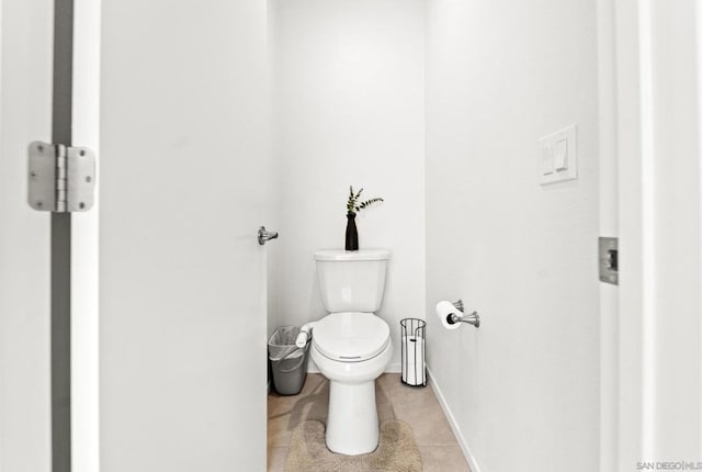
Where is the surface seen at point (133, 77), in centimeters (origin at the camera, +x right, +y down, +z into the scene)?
(-33, -24, 52)

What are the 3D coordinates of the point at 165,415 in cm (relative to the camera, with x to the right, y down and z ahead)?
(-33, 32, 61)

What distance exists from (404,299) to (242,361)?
132 centimetres

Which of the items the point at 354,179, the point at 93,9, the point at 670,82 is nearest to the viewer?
the point at 670,82

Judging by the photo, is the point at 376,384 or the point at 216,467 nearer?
the point at 216,467

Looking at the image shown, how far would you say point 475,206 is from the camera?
1.28 meters

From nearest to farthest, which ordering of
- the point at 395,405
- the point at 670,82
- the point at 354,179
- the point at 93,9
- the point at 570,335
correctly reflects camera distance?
the point at 670,82, the point at 93,9, the point at 570,335, the point at 395,405, the point at 354,179

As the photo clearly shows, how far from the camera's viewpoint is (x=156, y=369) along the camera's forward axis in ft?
1.92

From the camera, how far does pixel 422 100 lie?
2.14 m

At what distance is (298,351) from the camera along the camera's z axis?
182 centimetres

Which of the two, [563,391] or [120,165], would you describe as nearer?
[120,165]

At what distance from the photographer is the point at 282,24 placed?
2123 mm

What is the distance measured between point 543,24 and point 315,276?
5.43 ft

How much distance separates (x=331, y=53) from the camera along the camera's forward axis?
7.00 ft

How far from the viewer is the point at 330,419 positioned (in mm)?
1413

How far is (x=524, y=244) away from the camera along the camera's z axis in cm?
91

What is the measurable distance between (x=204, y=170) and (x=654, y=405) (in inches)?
32.7

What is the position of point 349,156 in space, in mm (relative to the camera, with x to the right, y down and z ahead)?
(-10, -494, 2133)

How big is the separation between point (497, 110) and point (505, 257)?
465 millimetres

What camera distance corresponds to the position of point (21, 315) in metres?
0.40

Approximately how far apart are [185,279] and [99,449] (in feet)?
0.98

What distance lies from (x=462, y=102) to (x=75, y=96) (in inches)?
52.4

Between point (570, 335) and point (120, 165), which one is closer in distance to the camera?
point (120, 165)
